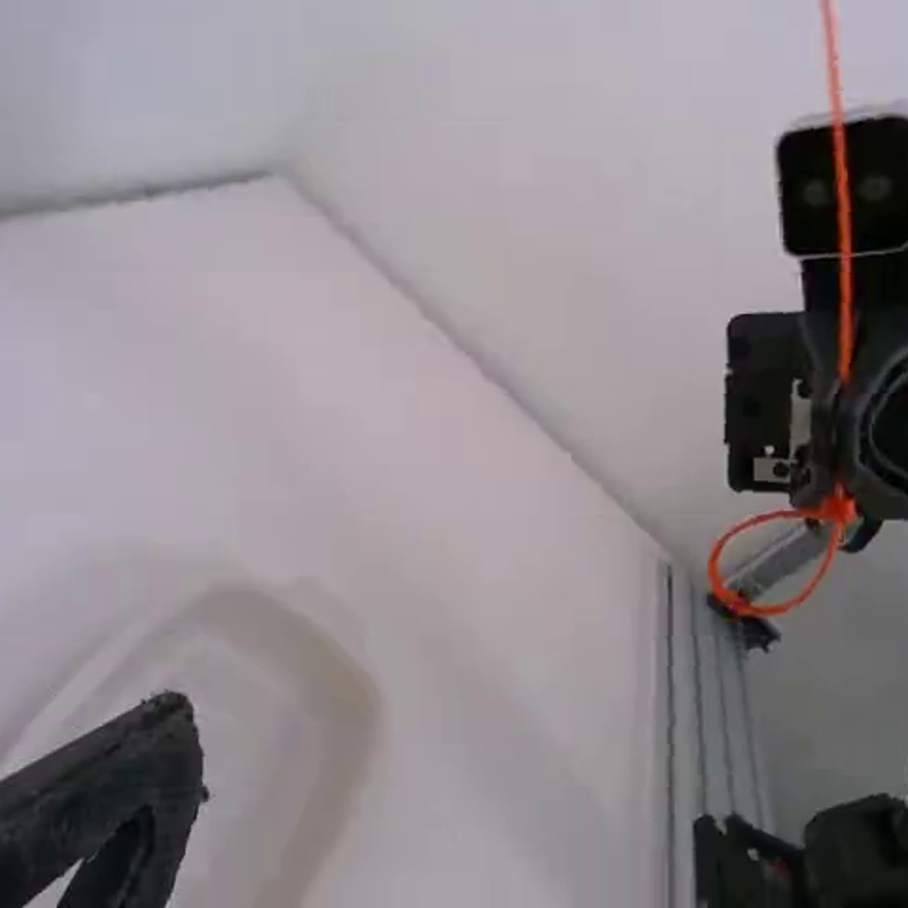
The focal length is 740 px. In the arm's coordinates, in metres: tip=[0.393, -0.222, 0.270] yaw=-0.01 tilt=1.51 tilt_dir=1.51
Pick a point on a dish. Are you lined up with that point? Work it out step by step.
Dish: pixel (222, 683)
Going straight down, the gripper lands: below the image
Gap right in the image ~ 0.015 m
Gap up in the image ~ 0.220 m
Image right, in the arm's axes = (cos(yaw), sin(yaw)) = (cos(-0.01), sin(-0.01)) = (1.000, -0.010)
Image up, in the arm's axes = (-sin(yaw), cos(yaw)) = (0.010, 1.000)
Move = gap right * image right + gap up * image up = 0.015 * (1.000, -0.010) + 0.220 * (0.010, 1.000) = (0.017, 0.220) m
New position = tip + move = (0.393, -0.222) + (0.017, 0.220) = (0.410, -0.002) m
Distance to move = sqrt(0.017**2 + 0.220**2) = 0.221 m
Lined up (within 0.02 m)? 0.221 >= 0.02, so no
